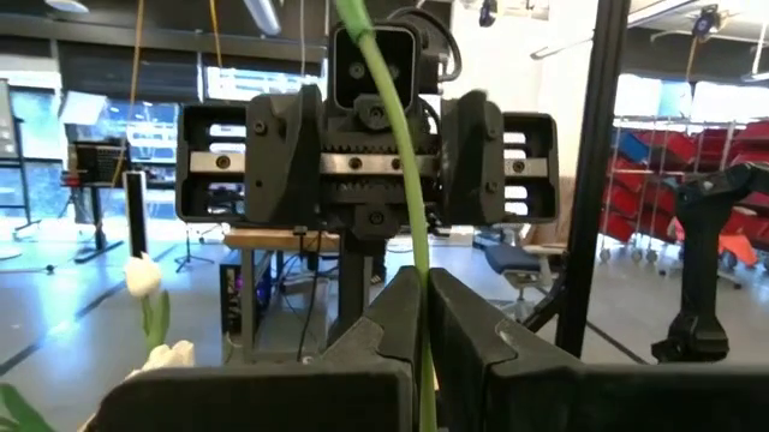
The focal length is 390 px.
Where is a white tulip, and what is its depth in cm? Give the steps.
Pixel: (142, 269)
Edge pixels: (140, 258), (146, 295)
Size in pixels = √((146 − 140)² + (295 − 258)²) = 37 px
True size ≈ 4.2 cm
Distance from the camera = focal length × true size / size in pixels = 390 × 4.2 / 37 = 44.3 cm
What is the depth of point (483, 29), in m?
4.61
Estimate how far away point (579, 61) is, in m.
4.22
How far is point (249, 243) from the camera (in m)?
1.82
